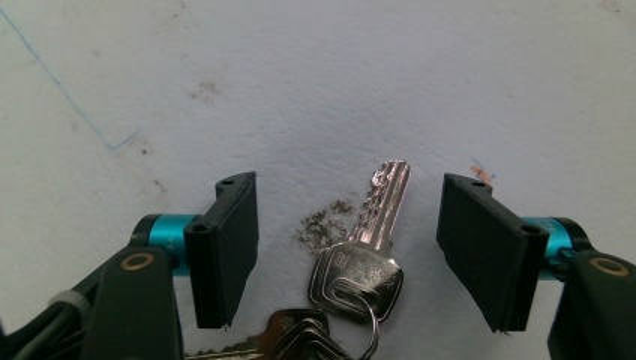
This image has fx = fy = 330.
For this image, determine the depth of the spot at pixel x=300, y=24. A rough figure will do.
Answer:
13 cm
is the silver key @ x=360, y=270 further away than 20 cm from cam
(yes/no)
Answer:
no
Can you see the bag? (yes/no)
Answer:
no
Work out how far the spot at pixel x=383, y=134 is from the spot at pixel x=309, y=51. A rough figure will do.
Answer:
5 cm
